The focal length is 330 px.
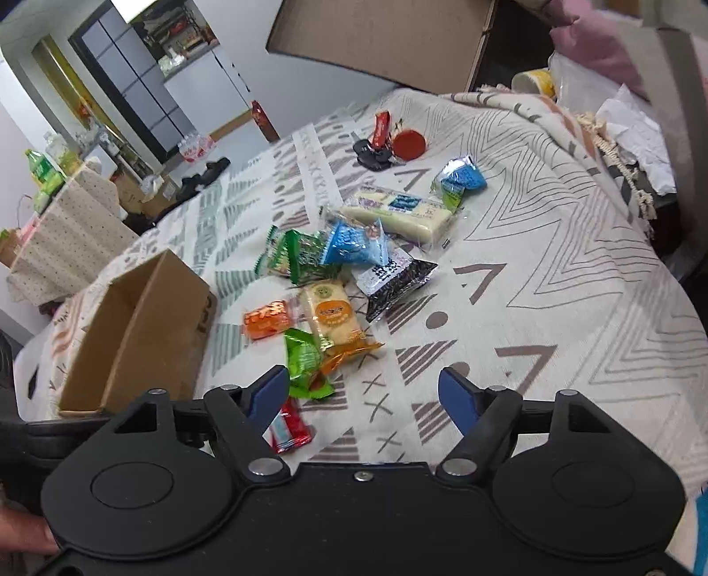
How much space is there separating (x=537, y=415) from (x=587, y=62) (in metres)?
0.471

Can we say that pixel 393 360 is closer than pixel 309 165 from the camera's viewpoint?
Yes

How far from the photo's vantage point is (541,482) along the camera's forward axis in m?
0.047

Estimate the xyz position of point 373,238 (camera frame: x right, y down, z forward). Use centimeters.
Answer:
(1.0, -4.6, 29.3)

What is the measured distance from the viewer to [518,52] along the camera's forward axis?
1.425ft

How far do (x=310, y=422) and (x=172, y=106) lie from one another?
349.6cm

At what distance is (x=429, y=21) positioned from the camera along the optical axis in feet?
1.399

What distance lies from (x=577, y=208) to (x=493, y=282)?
0.098 m

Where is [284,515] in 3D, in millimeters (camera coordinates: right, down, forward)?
(-13, 36, 43)

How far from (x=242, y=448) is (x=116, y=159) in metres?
3.518

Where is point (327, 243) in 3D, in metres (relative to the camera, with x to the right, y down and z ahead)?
(-0.033, -0.042, 0.303)

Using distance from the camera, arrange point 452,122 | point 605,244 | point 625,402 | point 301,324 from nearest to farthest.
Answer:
1. point 625,402
2. point 605,244
3. point 301,324
4. point 452,122

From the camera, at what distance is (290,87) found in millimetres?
1331

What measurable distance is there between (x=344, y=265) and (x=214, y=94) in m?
2.705

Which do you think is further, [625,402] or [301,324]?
[301,324]

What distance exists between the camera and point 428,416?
21.3 centimetres

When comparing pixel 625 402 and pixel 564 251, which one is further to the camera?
pixel 564 251

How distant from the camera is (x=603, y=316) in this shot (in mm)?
184

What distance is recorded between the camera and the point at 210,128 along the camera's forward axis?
238.6cm

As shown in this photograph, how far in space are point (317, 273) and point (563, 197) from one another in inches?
9.36

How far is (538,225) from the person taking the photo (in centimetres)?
25.1

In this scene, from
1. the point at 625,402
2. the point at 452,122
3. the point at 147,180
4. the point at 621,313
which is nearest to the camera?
the point at 625,402

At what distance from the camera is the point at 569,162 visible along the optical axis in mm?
242
